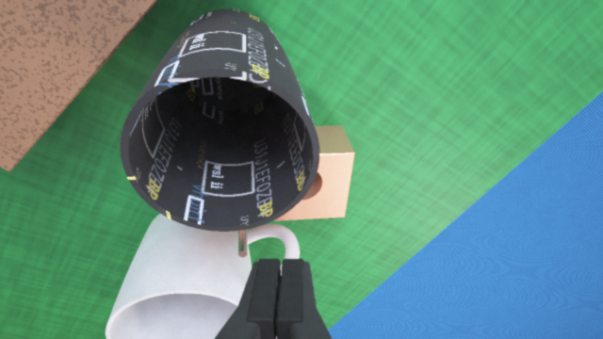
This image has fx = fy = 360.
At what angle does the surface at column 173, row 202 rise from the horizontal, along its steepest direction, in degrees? 90
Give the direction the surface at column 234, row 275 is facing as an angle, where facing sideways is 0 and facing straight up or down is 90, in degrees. 3
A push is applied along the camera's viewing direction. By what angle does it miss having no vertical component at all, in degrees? 53
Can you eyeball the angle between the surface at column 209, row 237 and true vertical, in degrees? 5
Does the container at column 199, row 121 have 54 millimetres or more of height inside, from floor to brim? yes
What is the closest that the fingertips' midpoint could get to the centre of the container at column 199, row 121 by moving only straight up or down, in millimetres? 37
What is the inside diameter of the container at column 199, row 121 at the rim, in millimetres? 68
